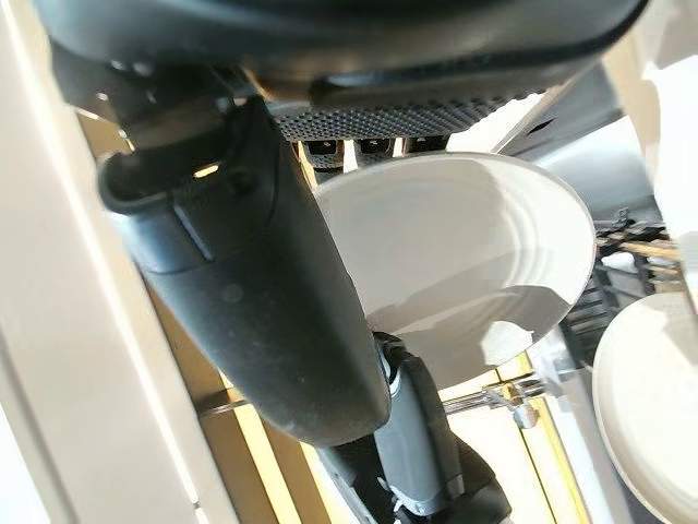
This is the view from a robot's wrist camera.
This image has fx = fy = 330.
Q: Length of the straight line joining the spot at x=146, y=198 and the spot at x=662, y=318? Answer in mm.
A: 426 millimeters
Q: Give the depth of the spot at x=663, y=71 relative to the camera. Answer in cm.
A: 13.2 centimeters
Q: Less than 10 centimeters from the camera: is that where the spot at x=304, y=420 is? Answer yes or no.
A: yes
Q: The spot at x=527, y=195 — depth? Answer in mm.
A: 163 millimeters
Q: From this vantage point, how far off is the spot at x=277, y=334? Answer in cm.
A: 6.4 centimeters
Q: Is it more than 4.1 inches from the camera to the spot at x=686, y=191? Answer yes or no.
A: yes
